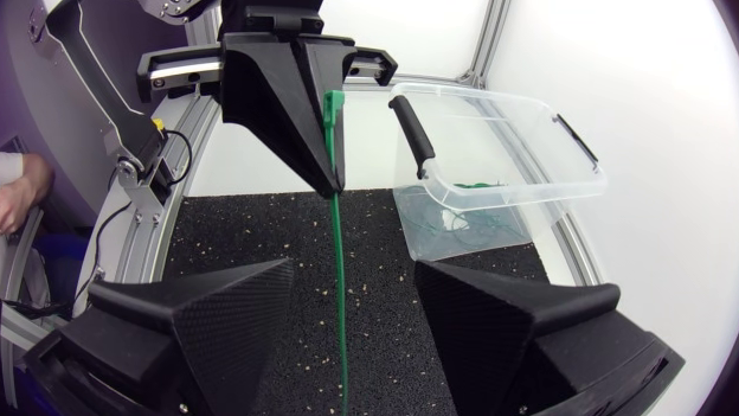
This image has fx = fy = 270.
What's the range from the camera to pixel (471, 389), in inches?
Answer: Looks like 2.5 in.
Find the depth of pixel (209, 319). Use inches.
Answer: Its depth is about 2.0 in.
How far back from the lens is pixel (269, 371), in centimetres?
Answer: Its depth is about 25.3 cm.
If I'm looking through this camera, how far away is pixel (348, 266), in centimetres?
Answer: 34.9 cm, roughly.
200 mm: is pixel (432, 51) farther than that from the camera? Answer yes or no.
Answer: yes
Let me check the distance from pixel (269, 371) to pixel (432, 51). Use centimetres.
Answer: 76.6 cm or so.
